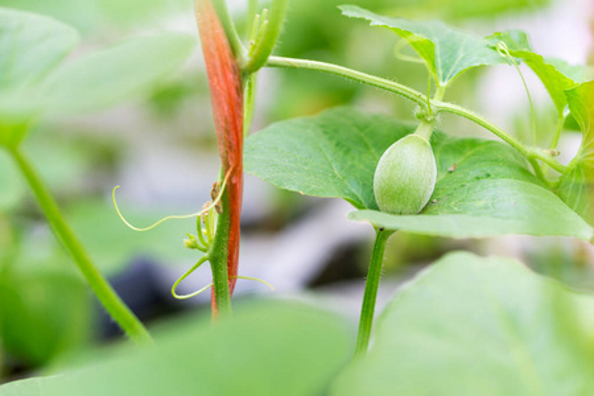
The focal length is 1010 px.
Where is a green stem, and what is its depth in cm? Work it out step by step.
Pixel: (417, 99)
Opposite edges: (272, 57), (565, 168)
Apparent size = √((565 − 272)² + (168 − 57)²) = 313 px
True size ≈ 13.5 cm
Distance = focal length × true size / apparent size = 1010 × 13.5 / 313 = 43.6 cm
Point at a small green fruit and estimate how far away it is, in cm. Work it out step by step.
Pixel: (405, 176)
Opposite edges: (394, 213), (419, 136)
Apparent size = √((419 − 394)² + (213 − 136)²) = 81 px
True size ≈ 3.3 cm
Distance = focal length × true size / apparent size = 1010 × 3.3 / 81 = 41.1 cm
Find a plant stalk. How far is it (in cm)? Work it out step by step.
Pixel: (81, 255)
Opposite edges: (9, 149), (141, 343)
Apparent size = √((141 − 9)² + (343 − 149)²) = 235 px
True size ≈ 9.3 cm
Distance = focal length × true size / apparent size = 1010 × 9.3 / 235 = 40.0 cm
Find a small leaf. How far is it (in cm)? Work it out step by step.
Pixel: (434, 44)
Opposite edges: (339, 7), (503, 62)
Apparent size = √((503 − 339)² + (62 − 7)²) = 173 px
True size ≈ 8.0 cm
Distance = focal length × true size / apparent size = 1010 × 8.0 / 173 = 46.7 cm
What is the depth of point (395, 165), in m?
0.415
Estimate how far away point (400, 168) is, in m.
0.414
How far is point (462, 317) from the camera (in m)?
0.344
